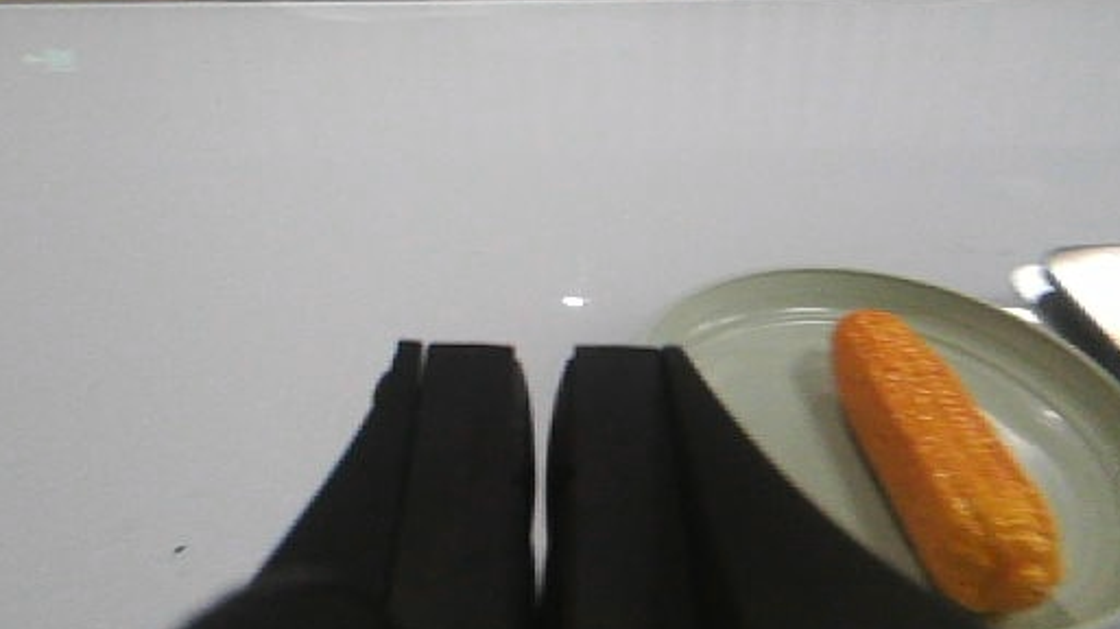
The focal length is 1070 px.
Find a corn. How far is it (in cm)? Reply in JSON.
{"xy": [974, 518], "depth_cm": 34.2}
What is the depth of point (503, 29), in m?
0.824
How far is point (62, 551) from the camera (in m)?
0.378
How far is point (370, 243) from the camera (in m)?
0.557
